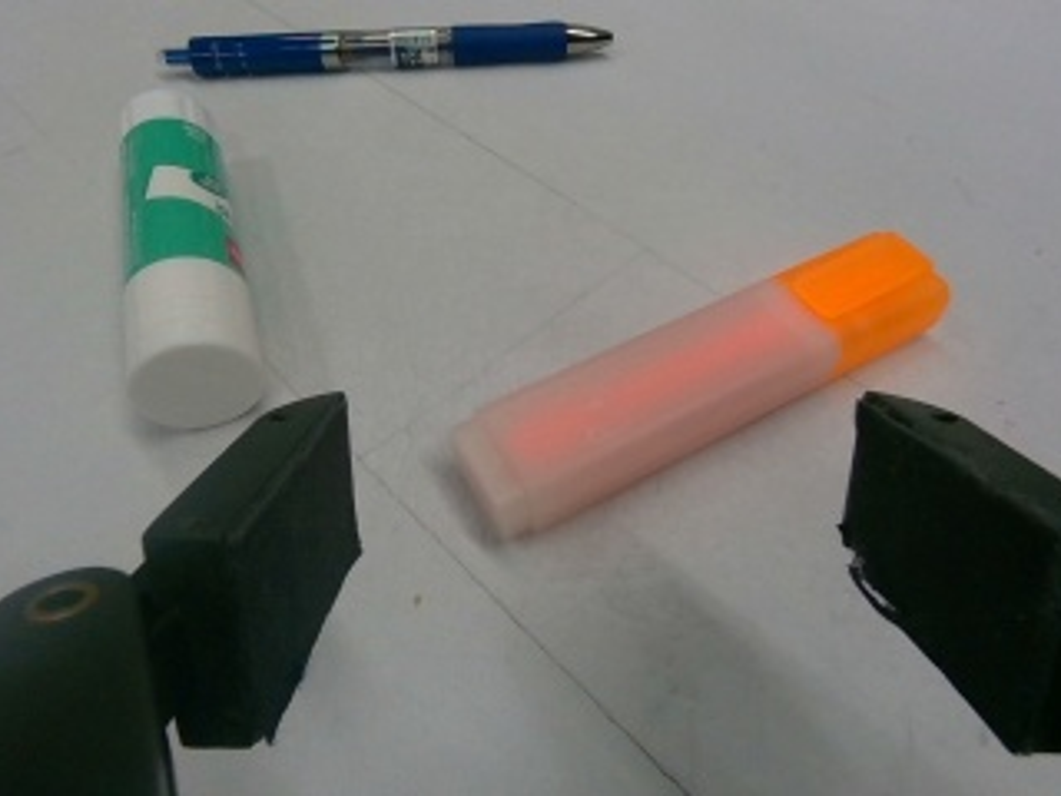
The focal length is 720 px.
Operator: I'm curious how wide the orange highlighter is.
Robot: A gripper closing on the orange highlighter needs an opening of about 26 mm.
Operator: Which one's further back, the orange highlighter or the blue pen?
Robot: Between the orange highlighter and the blue pen, the more distant from the lens is the blue pen.
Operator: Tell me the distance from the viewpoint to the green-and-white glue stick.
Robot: The picture puts the green-and-white glue stick at a depth of 151 mm.
